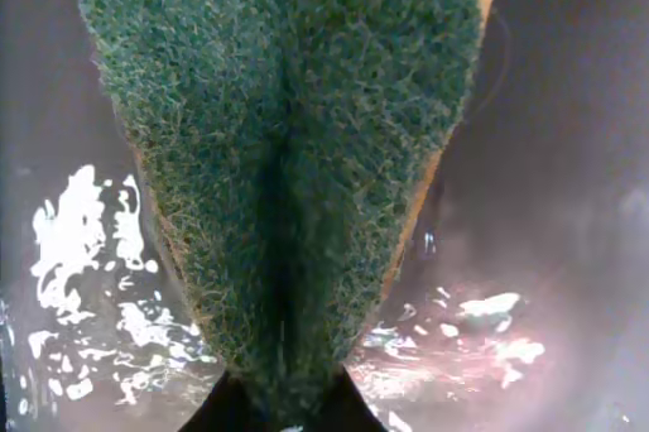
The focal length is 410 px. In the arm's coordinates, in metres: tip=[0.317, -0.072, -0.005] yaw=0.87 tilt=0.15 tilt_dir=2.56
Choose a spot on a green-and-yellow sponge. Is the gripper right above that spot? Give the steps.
Green-and-yellow sponge: at (287, 80)
Spot straight below the gripper: (282, 342)
Offset right in the image ≈ 0.002 m
Offset up in the image ≈ 0.060 m
Image right, in the arm's axes = (cos(yaw), sin(yaw)) = (cos(0.87), sin(0.87)) = (0.645, 0.764)
Image up, in the arm's axes = (-sin(yaw), cos(yaw)) = (-0.764, 0.645)
Move = offset right × image right + offset up × image up = 0.002 × (0.645, 0.764) + 0.060 × (-0.764, 0.645) = (-0.045, 0.040) m
Target = tip + move = (0.317, -0.072) + (-0.045, 0.040) = (0.272, -0.032) m
Distance to move = √((-0.045)² + 0.040²) = 0.060 m
Lined up (within 0.02 m)? 0.060 ≥ 0.02, so no
